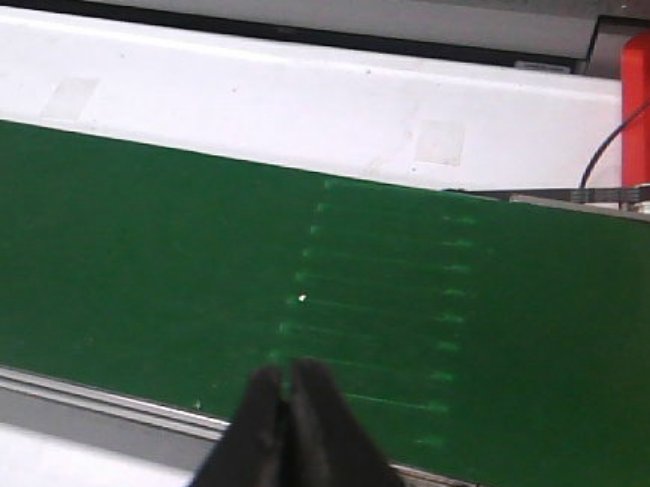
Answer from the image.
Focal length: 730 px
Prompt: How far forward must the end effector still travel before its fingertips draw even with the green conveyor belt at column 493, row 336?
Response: About 189 mm.

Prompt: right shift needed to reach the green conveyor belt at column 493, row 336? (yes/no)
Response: Yes.

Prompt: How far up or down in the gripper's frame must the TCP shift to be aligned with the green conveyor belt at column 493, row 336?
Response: Down by 90 mm.

